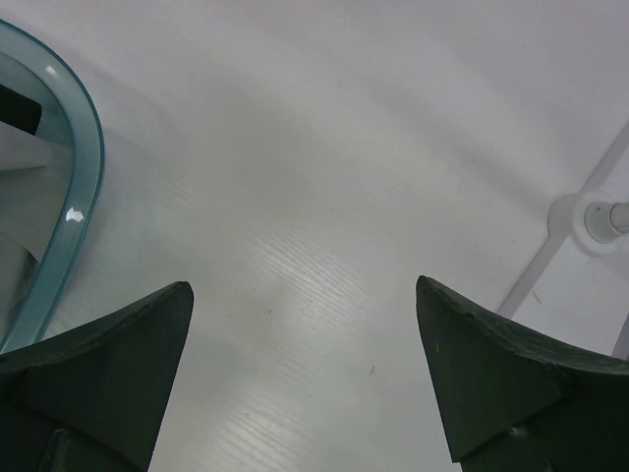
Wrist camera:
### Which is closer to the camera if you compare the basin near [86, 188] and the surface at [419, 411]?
The nearer one is the basin near [86, 188].

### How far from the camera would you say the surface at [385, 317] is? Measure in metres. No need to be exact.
I'd estimate 0.30 m.

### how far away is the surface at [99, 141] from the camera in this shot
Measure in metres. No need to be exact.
That's 0.19 m.

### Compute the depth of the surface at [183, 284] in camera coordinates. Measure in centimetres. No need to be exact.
Around 14 cm.

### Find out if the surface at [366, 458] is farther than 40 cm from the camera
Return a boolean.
False

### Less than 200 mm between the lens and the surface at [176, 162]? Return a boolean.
False

